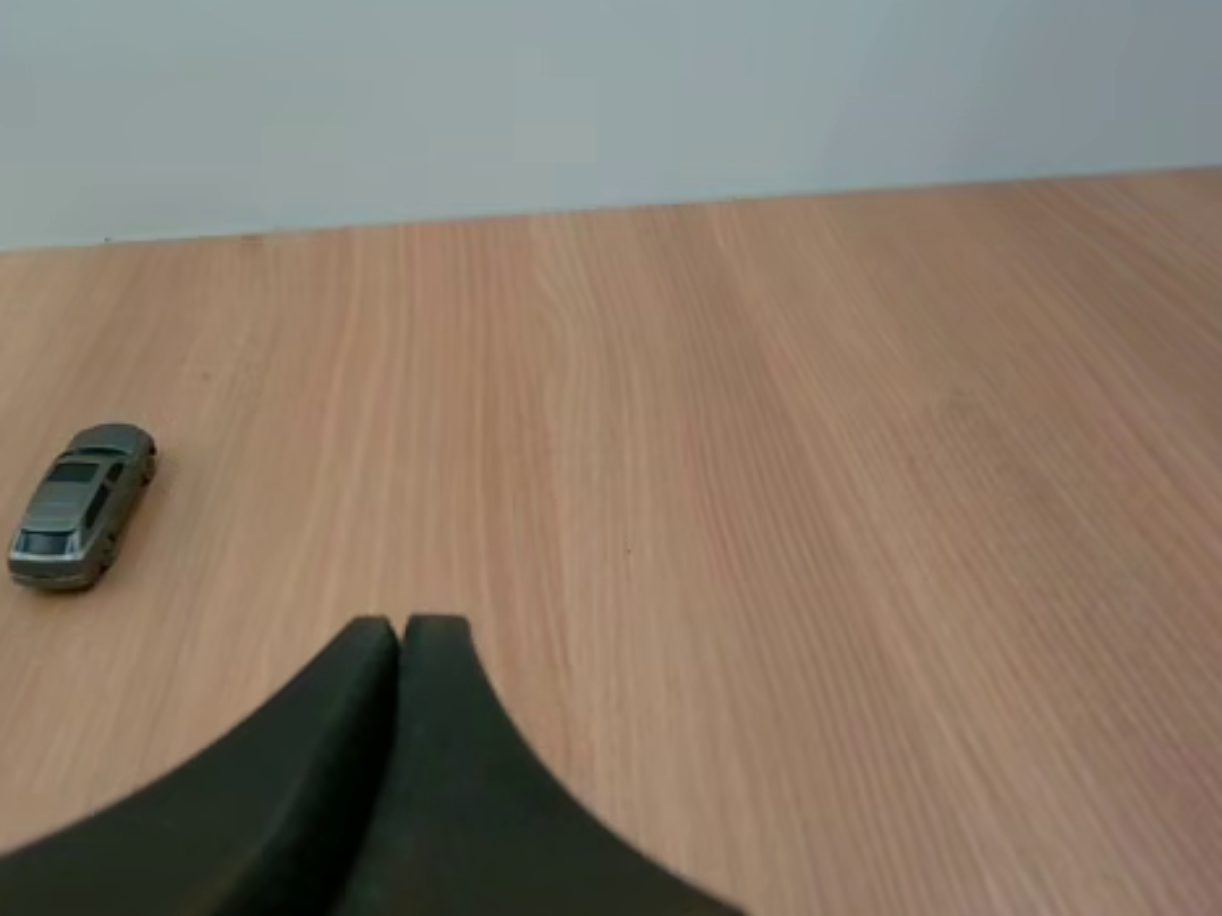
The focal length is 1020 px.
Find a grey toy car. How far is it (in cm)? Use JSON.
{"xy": [79, 509], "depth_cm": 30.0}
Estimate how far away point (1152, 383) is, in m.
0.354
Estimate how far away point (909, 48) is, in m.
0.447
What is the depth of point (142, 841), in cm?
6.1
